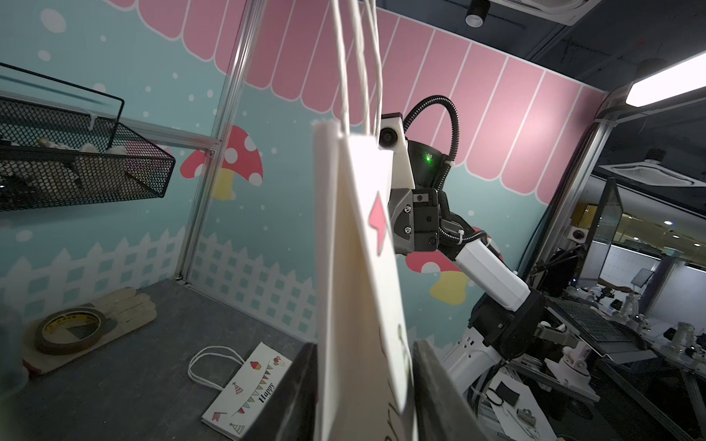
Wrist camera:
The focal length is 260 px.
Depth of pixel (498,325) from the viewer? A rough figure will do.
45cm.

i need the depth for pixel (477,47)
A rough figure will do.
67cm.

camera to pixel (490,104) distance pls
A rough figure will do.
69cm.

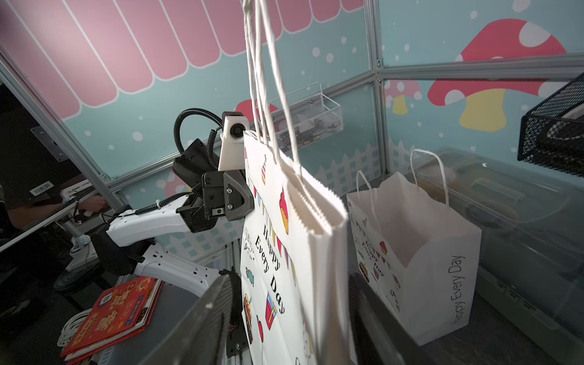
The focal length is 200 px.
Depth of pixel (219,317) from the viewer? A rough figure will do.
8cm.

i need the depth for pixel (106,125)
A rough figure will do.
61cm.

camera to pixel (96,45) distance pls
A rough figure will do.
54cm.

